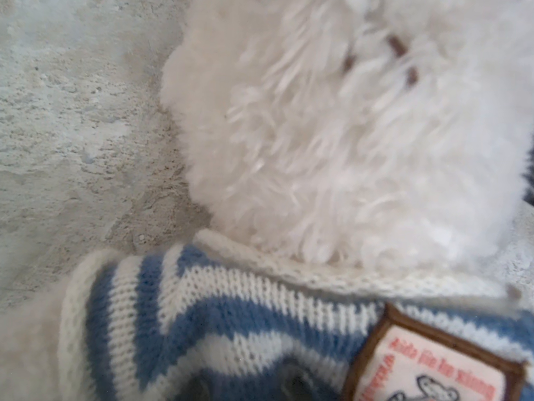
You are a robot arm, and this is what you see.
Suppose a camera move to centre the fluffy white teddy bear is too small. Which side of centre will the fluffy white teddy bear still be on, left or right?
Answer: right
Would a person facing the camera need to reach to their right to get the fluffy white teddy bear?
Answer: no
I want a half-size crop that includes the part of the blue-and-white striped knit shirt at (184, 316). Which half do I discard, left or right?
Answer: right
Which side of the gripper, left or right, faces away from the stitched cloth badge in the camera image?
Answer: left
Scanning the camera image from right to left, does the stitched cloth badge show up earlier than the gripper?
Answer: yes
